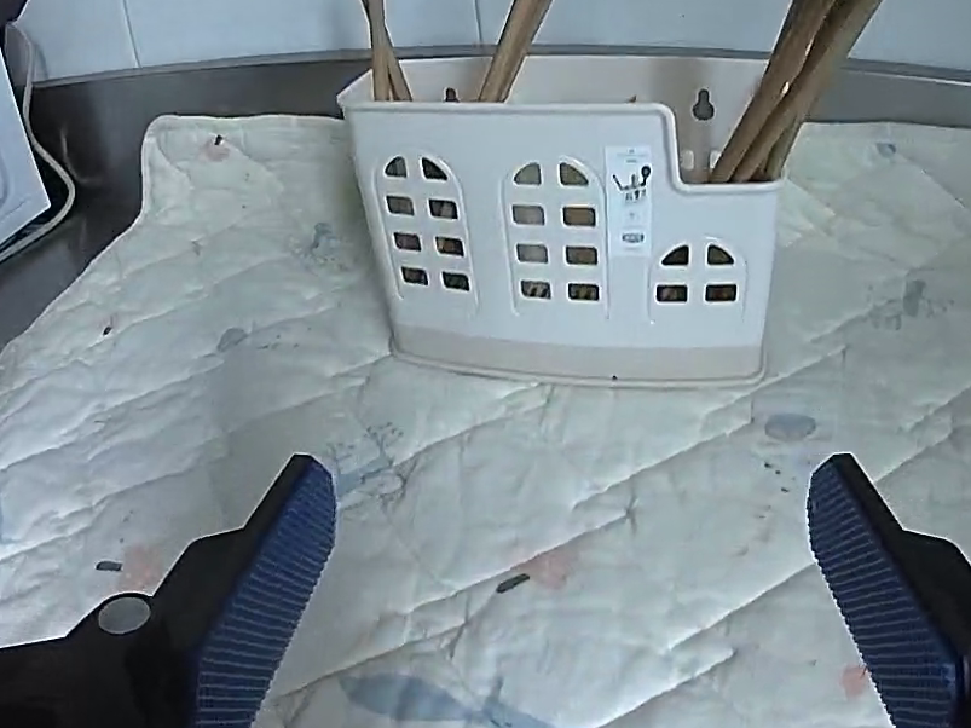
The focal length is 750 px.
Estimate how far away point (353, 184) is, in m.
0.516
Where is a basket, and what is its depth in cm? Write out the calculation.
Location: (538, 231)
Endpoints: (368, 223), (776, 217)
Size in the image = sqrt((776 - 368)^2 + (223 - 217)^2) = 408 px
Actual size ≈ 18.5 cm
Depth = focal length * actual size / size in the image = 750 * 18.5 / 408 = 34.0 cm
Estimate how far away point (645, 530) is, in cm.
28.1
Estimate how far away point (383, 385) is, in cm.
36.6
